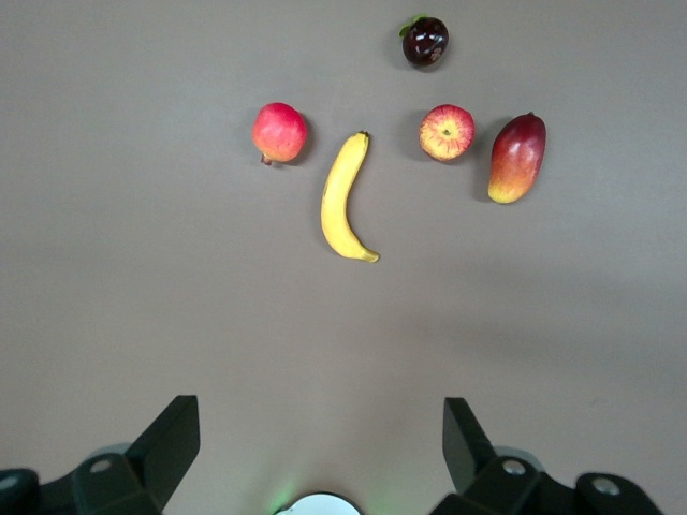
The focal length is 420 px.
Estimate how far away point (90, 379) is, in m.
0.735
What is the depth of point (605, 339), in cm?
63.1
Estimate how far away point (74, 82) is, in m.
0.647
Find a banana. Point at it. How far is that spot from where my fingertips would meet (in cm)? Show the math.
Where the fingertips would meet: pixel (320, 419), depth ≈ 16.4 cm
Banana: pixel (340, 199), depth ≈ 60.3 cm
Ahead = object depth - fingertip depth = 60.3 - 16.4 = 43.9 cm
Right of the fingertips ≈ 0.1 cm
Down from the fingertips ≈ -15.3 cm
Total distance = √(ahead² + right² + down²) = √(43.9² + 0.1² + (-15.3)²) = 46.5 cm
